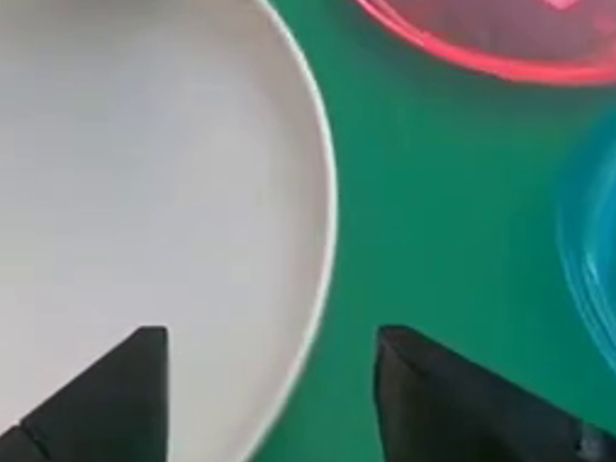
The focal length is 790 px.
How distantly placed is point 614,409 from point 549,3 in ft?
0.54

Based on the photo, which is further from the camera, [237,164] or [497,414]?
[237,164]

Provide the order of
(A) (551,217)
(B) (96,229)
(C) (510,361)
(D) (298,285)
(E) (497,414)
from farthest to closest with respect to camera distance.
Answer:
(A) (551,217) → (C) (510,361) → (B) (96,229) → (D) (298,285) → (E) (497,414)

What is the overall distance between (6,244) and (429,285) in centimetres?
12.8

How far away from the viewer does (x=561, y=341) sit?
0.807 ft

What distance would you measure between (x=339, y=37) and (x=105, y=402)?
0.25m

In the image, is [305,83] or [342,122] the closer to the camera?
[305,83]

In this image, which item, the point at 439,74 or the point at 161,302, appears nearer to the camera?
the point at 161,302

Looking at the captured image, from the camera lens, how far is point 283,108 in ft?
0.66

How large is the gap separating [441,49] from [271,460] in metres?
0.16

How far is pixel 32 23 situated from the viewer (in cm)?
22.3

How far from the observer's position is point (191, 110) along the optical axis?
211 mm

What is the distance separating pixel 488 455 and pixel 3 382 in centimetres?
15.2

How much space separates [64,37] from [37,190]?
46 mm

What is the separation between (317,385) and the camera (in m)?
0.23

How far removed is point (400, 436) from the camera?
99 mm

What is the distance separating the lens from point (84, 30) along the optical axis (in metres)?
0.22

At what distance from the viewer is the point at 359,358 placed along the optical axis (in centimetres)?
23.5

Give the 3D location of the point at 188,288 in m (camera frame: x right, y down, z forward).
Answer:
(-0.030, 0.014, 0.196)

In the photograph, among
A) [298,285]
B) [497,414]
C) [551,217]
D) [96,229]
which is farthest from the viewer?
[551,217]

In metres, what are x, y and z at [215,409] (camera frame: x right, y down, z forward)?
(-0.021, 0.041, 0.179)

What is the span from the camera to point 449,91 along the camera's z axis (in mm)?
297

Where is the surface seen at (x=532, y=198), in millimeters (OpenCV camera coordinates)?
(73, -11, 275)
